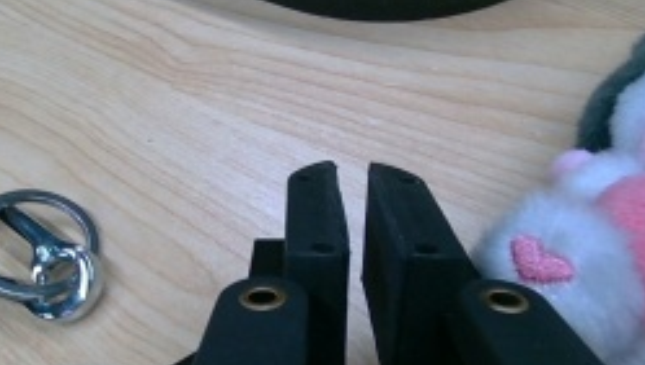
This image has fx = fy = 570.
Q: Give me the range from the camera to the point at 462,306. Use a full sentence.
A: The point at 462,306 appears at a camera distance of 7.1cm.
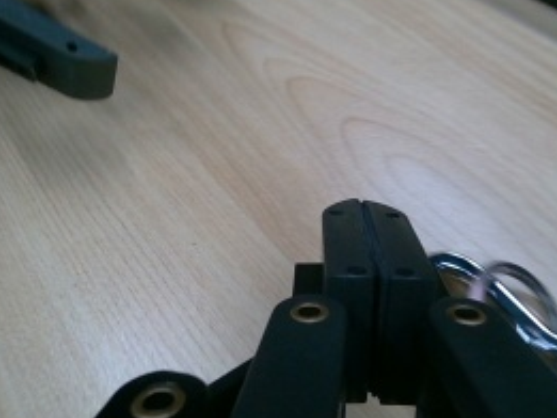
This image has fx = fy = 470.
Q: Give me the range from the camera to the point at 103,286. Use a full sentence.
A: The point at 103,286 appears at a camera distance of 14.2cm.
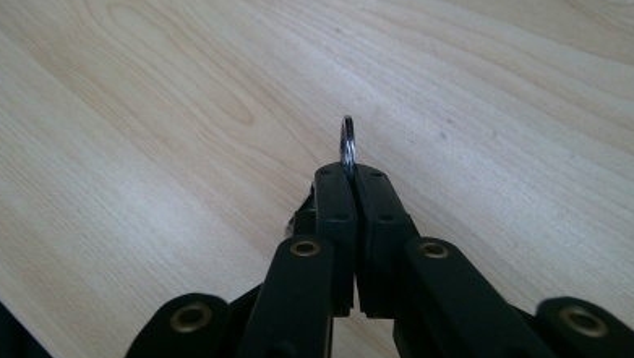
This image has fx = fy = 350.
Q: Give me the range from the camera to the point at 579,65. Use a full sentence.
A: The point at 579,65 appears at a camera distance of 15.6cm.
